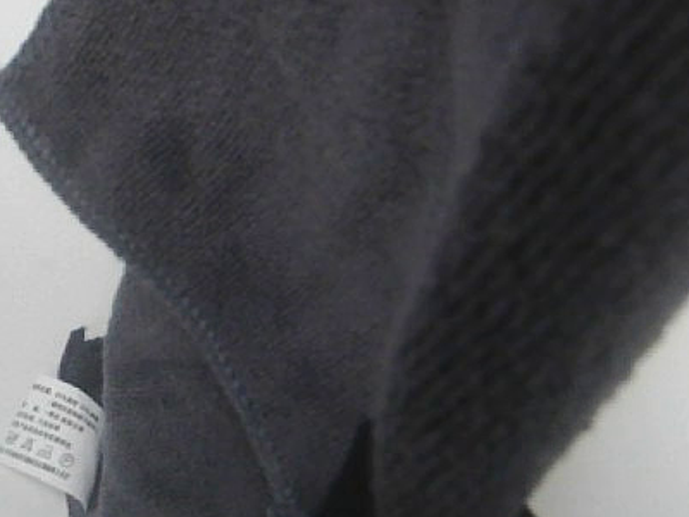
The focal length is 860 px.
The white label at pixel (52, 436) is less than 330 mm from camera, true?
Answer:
yes
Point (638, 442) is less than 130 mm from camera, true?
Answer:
no
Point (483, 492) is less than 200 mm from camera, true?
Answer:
yes
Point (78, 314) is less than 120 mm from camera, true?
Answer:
no
